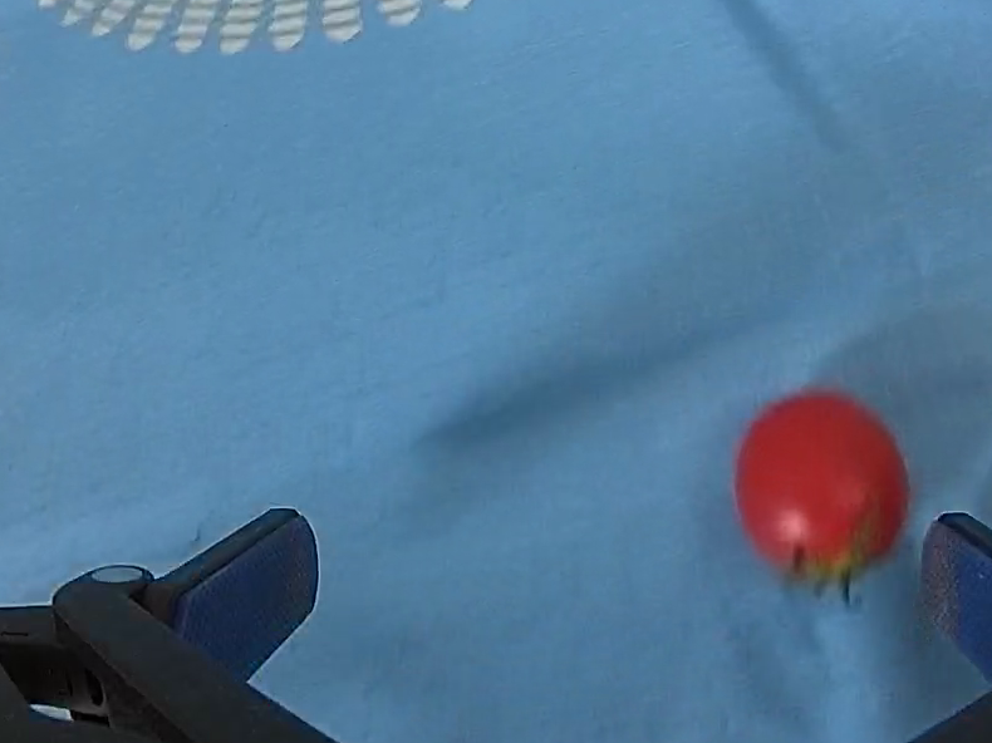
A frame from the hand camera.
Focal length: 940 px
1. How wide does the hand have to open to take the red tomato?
About 31 mm.
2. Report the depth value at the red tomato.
It's about 145 mm away.
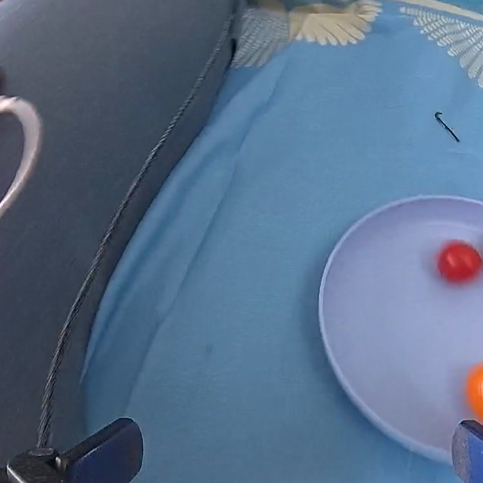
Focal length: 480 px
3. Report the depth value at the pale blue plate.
It's about 301 mm away.
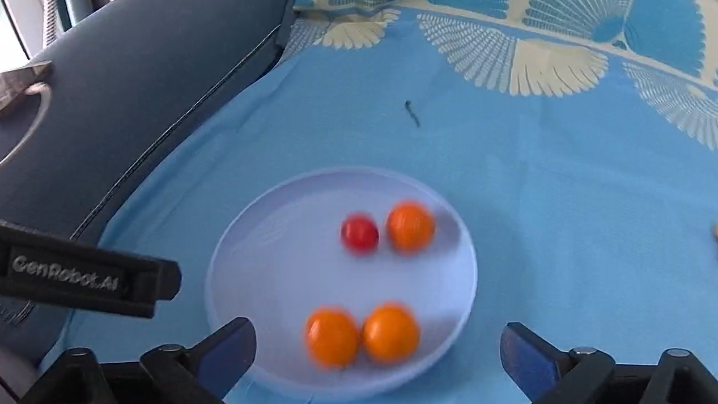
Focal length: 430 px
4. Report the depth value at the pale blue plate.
It's about 304 mm away.
